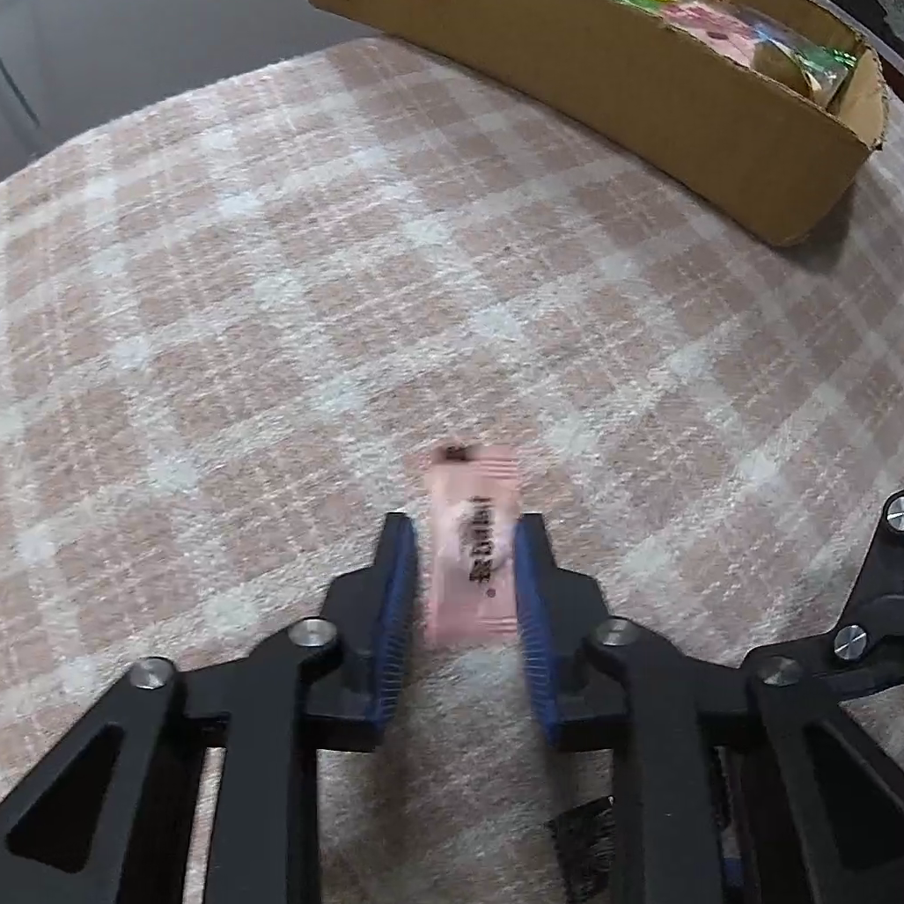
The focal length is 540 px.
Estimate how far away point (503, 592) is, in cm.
12.2
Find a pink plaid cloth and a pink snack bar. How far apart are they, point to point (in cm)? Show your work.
Pink plaid cloth: pixel (144, 399), depth: about 12.9 cm
Pink snack bar: pixel (472, 482), depth: about 13.3 cm
Offset in the image plane: about 9.1 cm
Depth offset = 13.3 - 12.9 = 0.4 cm
Straight-line distance = sqrt(offset in the image plane^2 + depth offset^2) = sqrt(9.1^2 + 0.4^2) = 9.1 cm
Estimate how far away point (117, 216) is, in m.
0.150
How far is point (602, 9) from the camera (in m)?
0.140
